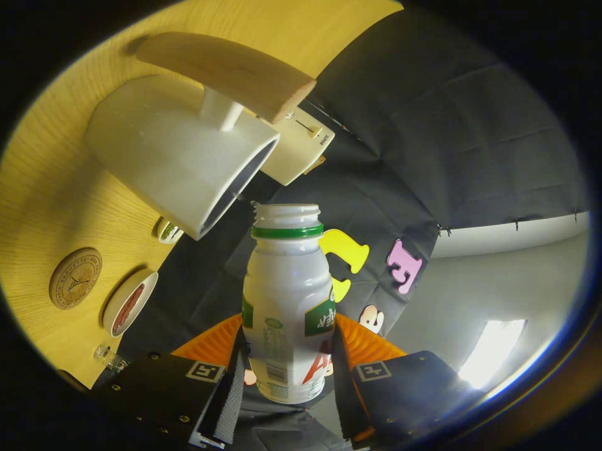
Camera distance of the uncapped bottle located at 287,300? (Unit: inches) Roughly 3.6 inches.
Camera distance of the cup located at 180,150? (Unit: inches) Roughly 2.9 inches.
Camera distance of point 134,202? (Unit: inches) Roughly 7.8 inches.
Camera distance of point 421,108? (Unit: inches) Roughly 30.2 inches.
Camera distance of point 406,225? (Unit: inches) Roughly 52.3 inches.
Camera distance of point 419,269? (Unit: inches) Roughly 52.6 inches.
